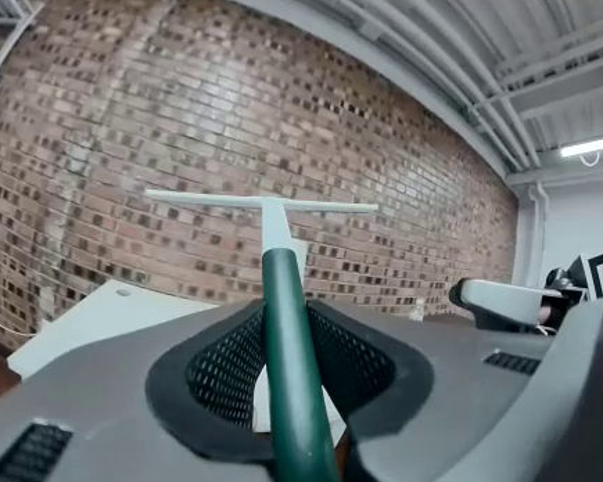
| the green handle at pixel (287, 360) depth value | 95 mm |
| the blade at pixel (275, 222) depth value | 141 mm |
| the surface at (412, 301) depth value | 1447 mm |
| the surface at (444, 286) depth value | 1622 mm |
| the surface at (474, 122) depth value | 1683 mm |
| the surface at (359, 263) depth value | 1195 mm |
